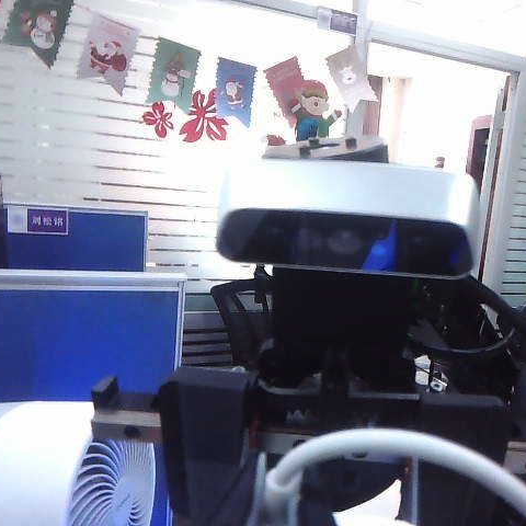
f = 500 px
Would the white fan remain out ahead of the end effector after it moves 110 millimeters forward? Write 1 for yes and 0 for no.
1
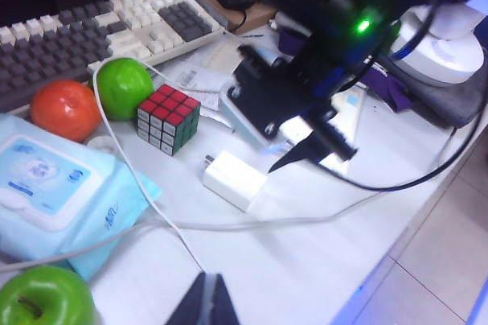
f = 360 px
Would the plug remain out ahead of the end effector after it moves 630 millimeters forward? Write 1 for yes and 0 for no.
0
